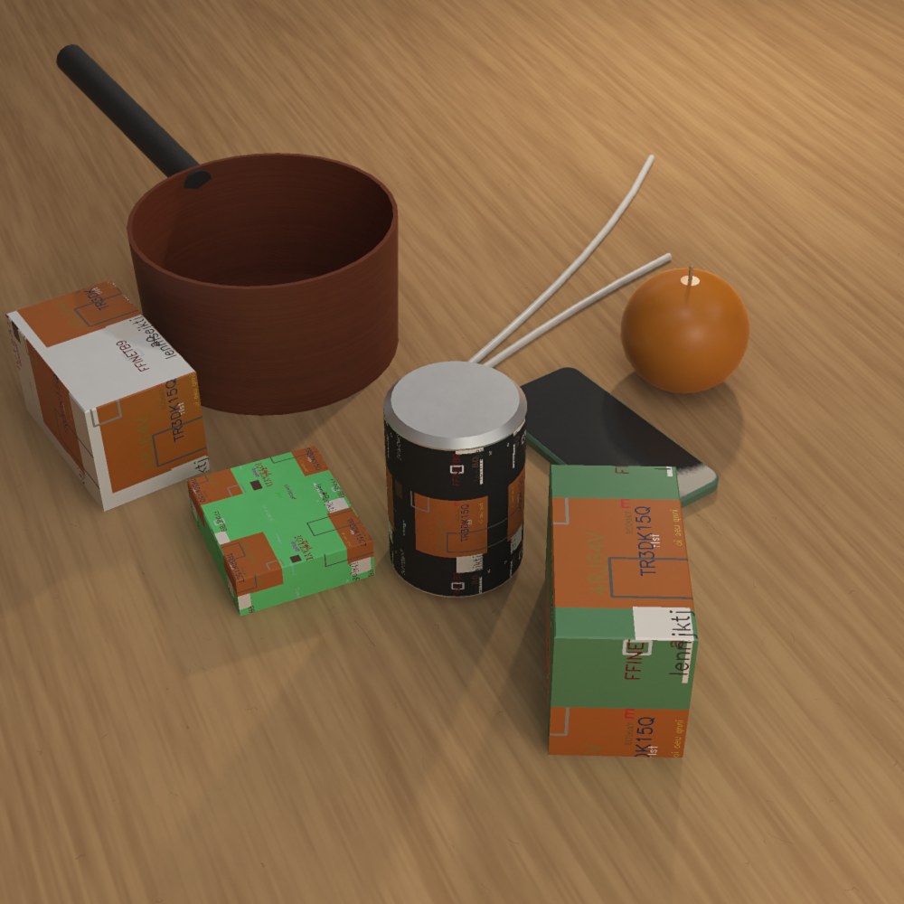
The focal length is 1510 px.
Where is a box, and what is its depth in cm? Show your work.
Location: (280, 530)
Endpoints: (209, 549), (351, 506)
Apparent span = √((351 − 209)² + (549 − 506)²) = 148 px
Physical span ≈ 8.1 cm
Depth = focal length × physical span ÷ apparent span = 1510 × 8.1 ÷ 148 = 82.6 cm
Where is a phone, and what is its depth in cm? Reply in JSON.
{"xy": [604, 432], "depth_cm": 91.8}
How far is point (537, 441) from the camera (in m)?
0.912
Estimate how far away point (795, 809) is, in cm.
70.7
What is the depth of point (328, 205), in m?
1.031
